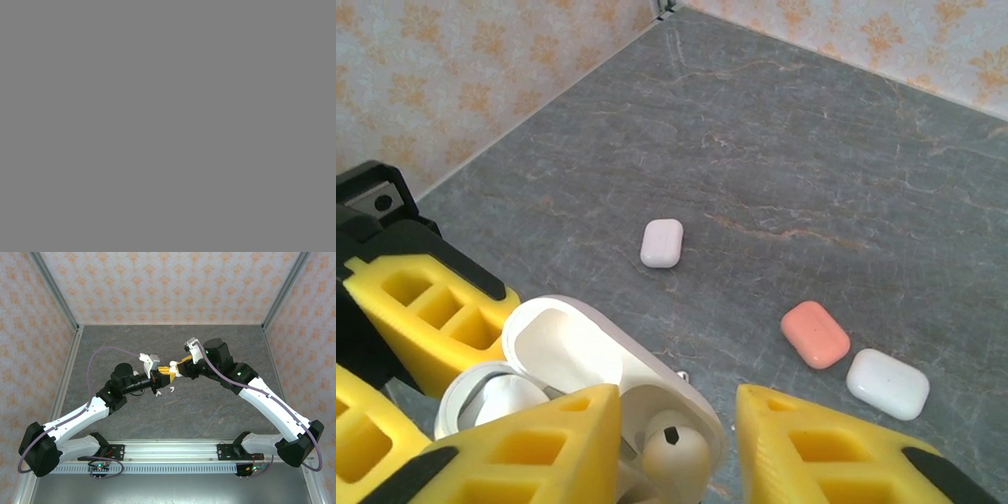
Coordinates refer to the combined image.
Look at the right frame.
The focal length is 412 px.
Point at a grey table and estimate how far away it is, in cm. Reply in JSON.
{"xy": [777, 137], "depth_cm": 52.8}
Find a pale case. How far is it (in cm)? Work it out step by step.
Position in the image: (663, 241)
Edges: (658, 268), (664, 218)
Size in pixels = sqrt((664 - 658)^2 + (268 - 218)^2) = 50 px
Physical size: about 5.8 cm
Depth = focal length * physical size / size in pixels = 412 * 5.8 / 50 = 47.8 cm
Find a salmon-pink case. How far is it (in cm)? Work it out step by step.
Position in the image: (814, 334)
Edges: (794, 308), (838, 361)
Size in pixels = sqrt((838 - 794)^2 + (361 - 308)^2) = 69 px
Physical size: about 5.9 cm
Depth = focal length * physical size / size in pixels = 412 * 5.9 / 69 = 35.2 cm
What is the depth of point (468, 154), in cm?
70.6
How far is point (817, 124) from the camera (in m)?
0.526
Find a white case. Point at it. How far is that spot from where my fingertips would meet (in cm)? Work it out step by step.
Where the fingertips would meet: at (678, 403), depth: about 9.3 cm
White case: at (887, 383), depth: about 33.5 cm
Forward = object depth - fingertip depth = 33.5 - 9.3 = 24.2 cm
Right of the fingertips: about 17.4 cm
Down from the fingertips: about 7.6 cm
Straight-line distance = sqrt(forward^2 + right^2 + down^2) = sqrt(24.2^2 + 17.4^2 + 7.6^2) = 30.8 cm
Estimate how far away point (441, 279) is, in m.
0.114
